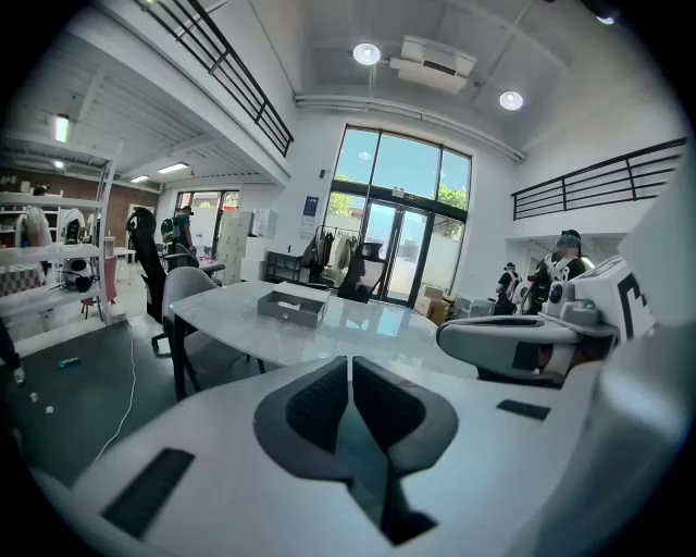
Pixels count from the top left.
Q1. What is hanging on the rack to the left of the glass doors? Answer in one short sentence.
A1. Clothes are hanging on the rack.

Q2. Distance from camera to point [458, 296] minus distance to point [362, 286]: what is it? Measure in centimetres.
A2. 175

Q3. Measure point [414, 232] to the blue sign near [311, 207], straight line. Measure in centimetres.
A3. 253

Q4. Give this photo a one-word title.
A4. Workshop

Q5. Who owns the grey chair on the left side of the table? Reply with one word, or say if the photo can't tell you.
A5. Unknown

Q6. Kindly provide the distance between point [362, 286] and point [357, 182]. Measure in centimetres.
A6. 326

